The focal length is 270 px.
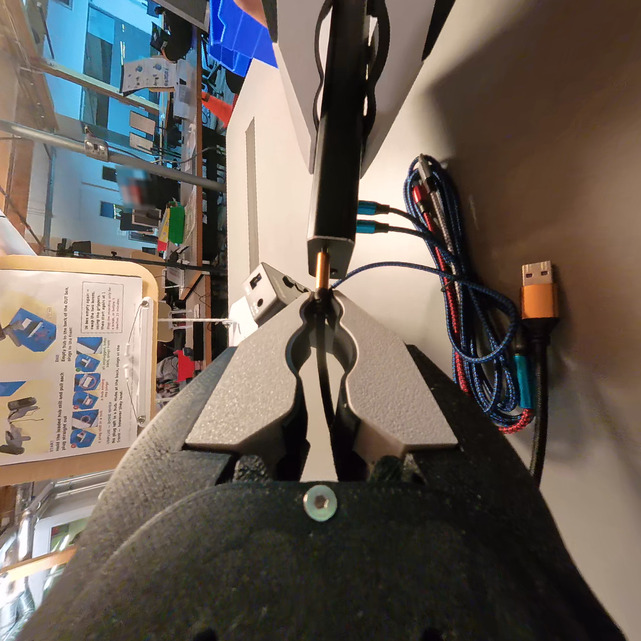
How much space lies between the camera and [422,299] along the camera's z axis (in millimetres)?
198

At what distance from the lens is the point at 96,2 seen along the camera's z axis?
4.765m

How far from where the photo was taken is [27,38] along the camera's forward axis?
445.3 centimetres

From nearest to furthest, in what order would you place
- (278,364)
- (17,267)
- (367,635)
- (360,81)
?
(367,635) → (278,364) → (360,81) → (17,267)

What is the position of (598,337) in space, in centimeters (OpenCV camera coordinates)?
(12.4, 0.8, 12.2)

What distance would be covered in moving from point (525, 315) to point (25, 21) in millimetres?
8078

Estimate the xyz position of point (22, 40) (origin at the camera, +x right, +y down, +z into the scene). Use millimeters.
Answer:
(-4913, -4606, 4422)

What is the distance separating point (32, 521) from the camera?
4397 millimetres

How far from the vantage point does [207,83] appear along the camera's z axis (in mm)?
4530

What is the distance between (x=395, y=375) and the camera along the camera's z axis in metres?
0.083

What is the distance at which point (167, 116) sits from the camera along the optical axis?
4.189m

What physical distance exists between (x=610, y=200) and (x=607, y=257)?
2.6 centimetres

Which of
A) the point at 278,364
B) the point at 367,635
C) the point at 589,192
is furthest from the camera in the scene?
the point at 589,192

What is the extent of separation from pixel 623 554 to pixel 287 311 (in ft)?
0.568

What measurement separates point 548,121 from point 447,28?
11.4 centimetres

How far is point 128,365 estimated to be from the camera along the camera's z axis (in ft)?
1.474

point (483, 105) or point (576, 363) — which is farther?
point (483, 105)

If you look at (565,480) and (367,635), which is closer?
(367,635)

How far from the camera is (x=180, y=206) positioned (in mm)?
2089

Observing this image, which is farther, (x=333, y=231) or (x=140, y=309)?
(x=140, y=309)

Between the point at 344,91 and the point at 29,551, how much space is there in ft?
24.570

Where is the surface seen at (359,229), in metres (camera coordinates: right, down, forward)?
(0.023, -0.055, 0.162)
